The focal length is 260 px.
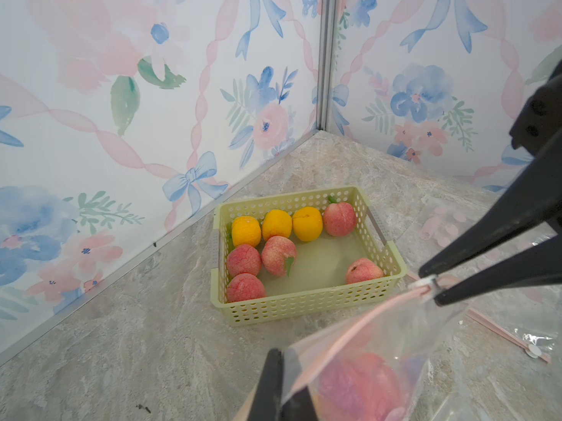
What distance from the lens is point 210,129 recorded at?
0.582m

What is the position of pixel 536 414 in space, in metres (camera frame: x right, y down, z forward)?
(0.330, 0.246, 0.327)

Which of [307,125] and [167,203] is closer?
[167,203]

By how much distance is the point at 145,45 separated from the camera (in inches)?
16.76

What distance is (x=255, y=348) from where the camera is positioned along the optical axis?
39.7cm

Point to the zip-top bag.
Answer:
(378,337)

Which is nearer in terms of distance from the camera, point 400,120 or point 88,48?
point 88,48

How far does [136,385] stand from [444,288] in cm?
42.4

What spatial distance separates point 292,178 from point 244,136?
0.161 m

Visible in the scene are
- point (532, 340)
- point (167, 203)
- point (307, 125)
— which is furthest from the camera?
point (307, 125)

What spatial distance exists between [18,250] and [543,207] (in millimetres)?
580

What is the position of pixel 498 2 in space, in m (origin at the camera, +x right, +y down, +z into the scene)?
(0.429, -0.383, 0.509)

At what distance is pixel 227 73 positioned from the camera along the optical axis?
22.07 inches

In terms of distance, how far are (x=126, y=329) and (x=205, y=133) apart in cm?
38.4

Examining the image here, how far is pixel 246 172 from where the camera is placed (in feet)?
2.354

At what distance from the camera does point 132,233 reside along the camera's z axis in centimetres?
52.7

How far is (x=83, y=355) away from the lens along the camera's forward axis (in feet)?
1.309

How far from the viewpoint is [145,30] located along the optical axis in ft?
1.371
